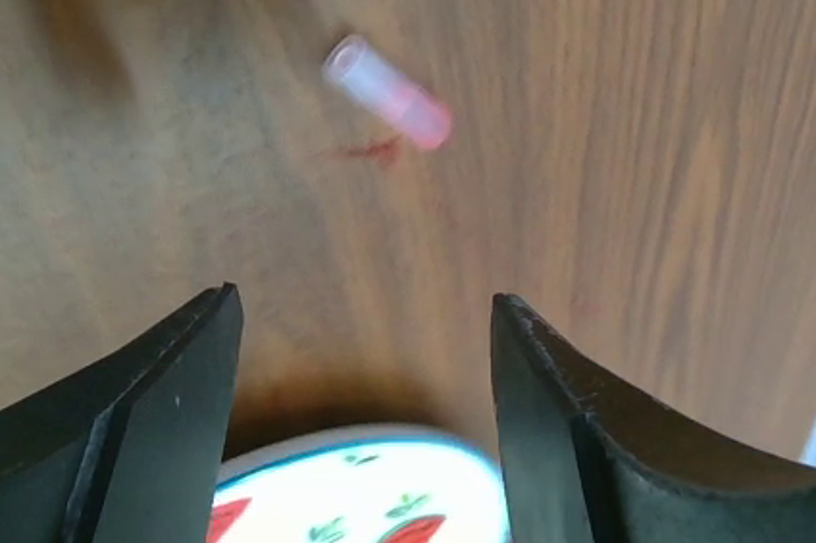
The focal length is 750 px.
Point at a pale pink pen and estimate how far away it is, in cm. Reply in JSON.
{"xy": [355, 66], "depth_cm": 18.5}
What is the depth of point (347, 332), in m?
0.244
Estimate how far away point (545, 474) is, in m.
0.094
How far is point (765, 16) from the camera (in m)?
0.259
